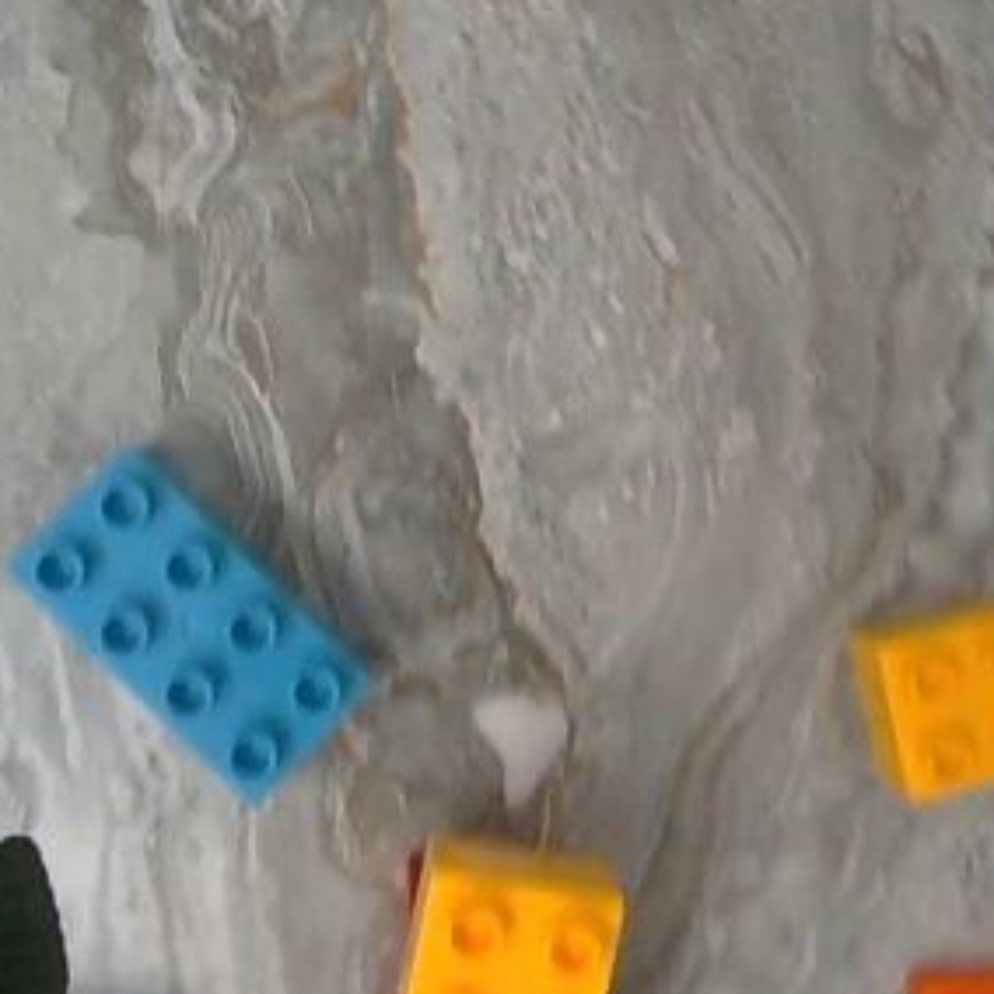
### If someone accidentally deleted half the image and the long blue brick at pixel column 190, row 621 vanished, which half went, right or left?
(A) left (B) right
A

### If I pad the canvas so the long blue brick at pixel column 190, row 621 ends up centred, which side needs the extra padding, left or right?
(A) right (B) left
B

